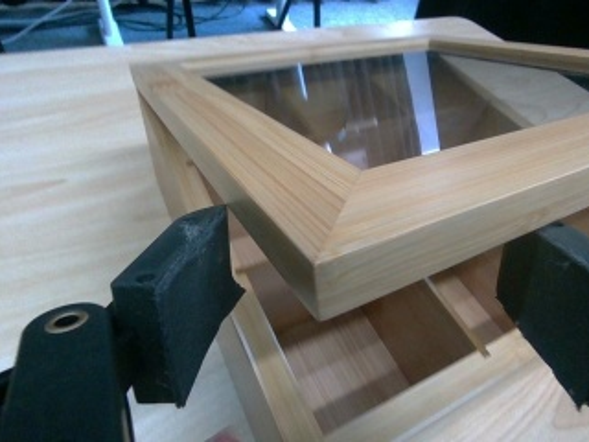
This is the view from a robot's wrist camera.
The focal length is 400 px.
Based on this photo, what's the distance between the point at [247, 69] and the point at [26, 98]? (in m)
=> 0.209 metres
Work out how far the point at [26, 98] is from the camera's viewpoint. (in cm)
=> 35.1 centimetres
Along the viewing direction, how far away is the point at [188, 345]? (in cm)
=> 7.7 centimetres
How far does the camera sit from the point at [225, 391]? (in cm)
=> 20.0 centimetres
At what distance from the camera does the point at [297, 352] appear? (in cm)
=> 21.2 centimetres
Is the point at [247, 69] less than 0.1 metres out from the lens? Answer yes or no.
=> No
